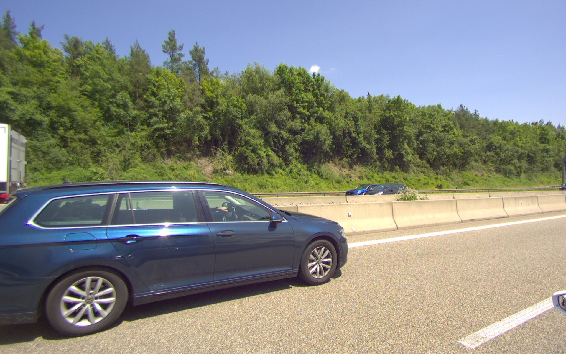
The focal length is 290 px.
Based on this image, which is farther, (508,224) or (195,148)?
(195,148)

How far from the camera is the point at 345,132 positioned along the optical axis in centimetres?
4763

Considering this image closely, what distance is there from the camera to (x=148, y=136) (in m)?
33.2

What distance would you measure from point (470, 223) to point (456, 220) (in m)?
0.60

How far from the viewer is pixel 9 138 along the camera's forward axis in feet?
41.9

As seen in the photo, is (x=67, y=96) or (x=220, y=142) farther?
(x=220, y=142)

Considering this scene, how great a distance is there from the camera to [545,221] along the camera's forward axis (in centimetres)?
1047

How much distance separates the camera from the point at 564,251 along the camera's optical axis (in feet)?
20.4

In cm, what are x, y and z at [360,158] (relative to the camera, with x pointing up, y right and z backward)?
(342, 1316, -5039)

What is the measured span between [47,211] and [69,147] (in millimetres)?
31828

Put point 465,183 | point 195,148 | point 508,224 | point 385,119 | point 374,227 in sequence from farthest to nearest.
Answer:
point 465,183 > point 385,119 > point 195,148 > point 508,224 > point 374,227

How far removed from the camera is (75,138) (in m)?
28.3

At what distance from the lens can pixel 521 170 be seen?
256ft

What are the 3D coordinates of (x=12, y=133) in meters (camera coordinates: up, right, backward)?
(1.93, -12.02, -12.81)

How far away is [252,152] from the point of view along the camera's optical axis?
36.3 m

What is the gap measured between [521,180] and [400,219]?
78873 mm

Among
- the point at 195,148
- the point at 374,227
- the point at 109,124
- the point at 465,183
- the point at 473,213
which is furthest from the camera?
the point at 465,183

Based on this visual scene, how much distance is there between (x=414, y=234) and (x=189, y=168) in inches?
1141

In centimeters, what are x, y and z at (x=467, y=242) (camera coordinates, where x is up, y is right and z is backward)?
(-145, 439, -698)

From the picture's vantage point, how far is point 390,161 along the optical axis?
172ft

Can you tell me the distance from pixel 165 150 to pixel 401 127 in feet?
125

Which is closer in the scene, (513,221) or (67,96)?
(513,221)

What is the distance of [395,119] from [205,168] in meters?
33.9
